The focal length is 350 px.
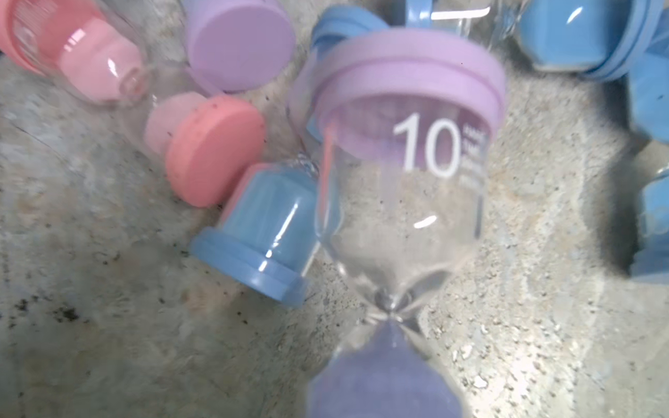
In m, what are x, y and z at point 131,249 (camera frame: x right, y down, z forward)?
(-0.087, 0.018, 0.159)

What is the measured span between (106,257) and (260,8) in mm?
116

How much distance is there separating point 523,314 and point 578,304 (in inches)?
1.01

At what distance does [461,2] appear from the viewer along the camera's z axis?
0.15m

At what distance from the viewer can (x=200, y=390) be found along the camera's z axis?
143 millimetres

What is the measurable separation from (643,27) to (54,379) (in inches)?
10.64

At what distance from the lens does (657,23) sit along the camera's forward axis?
0.13 metres

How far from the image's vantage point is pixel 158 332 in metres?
0.15

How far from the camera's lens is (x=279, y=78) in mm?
177

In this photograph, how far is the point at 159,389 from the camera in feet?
0.47

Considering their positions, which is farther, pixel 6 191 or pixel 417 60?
pixel 6 191

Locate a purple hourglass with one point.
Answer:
[393,262]

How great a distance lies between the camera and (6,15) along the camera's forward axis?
14.6cm

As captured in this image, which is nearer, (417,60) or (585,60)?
(417,60)

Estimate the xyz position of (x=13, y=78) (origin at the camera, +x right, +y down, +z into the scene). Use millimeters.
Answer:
(-150, -56, 186)

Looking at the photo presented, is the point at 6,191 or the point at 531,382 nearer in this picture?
the point at 531,382

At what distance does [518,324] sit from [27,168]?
23.1 cm

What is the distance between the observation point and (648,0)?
0.13m
